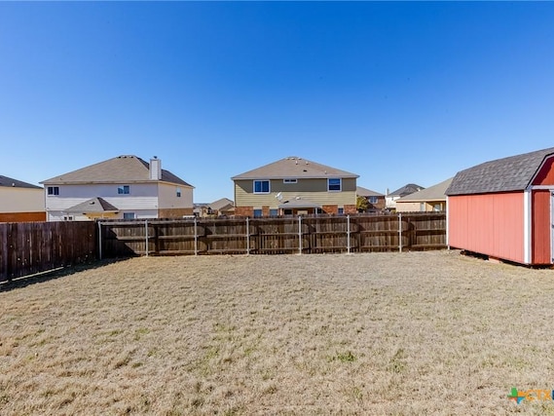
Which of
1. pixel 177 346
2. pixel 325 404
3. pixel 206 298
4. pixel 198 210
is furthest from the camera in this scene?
pixel 198 210

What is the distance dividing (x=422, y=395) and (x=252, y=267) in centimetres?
712

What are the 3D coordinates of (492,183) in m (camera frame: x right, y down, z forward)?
(7.30, -0.82, 9.45)

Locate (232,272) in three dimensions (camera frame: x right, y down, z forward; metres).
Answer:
(-1.37, 1.98, 8.61)

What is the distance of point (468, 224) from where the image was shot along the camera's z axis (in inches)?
412

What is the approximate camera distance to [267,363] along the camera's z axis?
10.6ft

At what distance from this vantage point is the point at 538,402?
244 cm

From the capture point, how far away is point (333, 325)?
432 cm

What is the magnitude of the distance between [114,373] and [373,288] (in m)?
5.21

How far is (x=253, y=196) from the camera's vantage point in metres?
21.1

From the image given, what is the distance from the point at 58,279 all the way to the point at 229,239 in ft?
19.2

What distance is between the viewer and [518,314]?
4.61m

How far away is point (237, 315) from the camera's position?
487 cm

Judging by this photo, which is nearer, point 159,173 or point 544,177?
point 544,177

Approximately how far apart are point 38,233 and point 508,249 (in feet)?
48.6

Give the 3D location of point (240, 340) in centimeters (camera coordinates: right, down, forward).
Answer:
(-51, 182, 385)

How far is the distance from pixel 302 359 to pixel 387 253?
9261mm

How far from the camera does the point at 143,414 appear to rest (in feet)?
7.83

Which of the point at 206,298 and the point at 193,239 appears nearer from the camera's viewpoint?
the point at 206,298

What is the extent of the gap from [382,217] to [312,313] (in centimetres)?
827

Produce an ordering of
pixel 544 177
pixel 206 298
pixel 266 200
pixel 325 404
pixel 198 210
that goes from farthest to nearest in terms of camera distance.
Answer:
pixel 198 210 > pixel 266 200 > pixel 544 177 > pixel 206 298 > pixel 325 404

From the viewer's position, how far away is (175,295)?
20.2 ft

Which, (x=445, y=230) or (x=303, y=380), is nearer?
(x=303, y=380)
